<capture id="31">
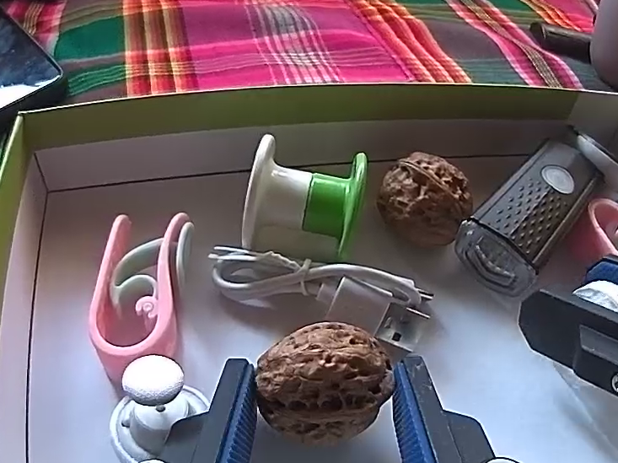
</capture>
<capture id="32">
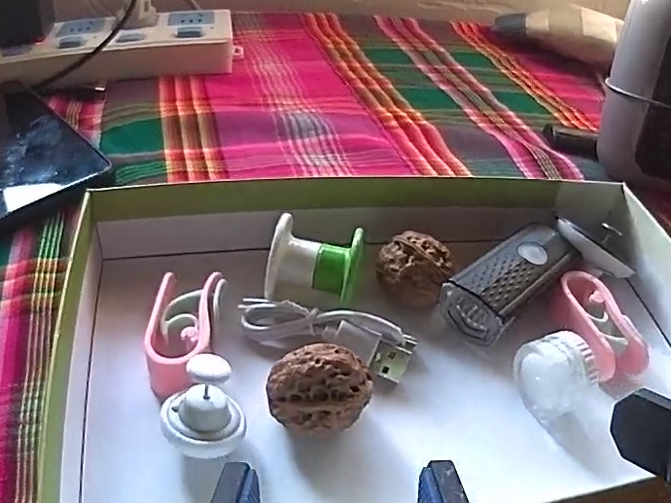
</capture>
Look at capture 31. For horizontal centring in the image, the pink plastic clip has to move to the right.
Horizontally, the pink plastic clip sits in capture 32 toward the left.
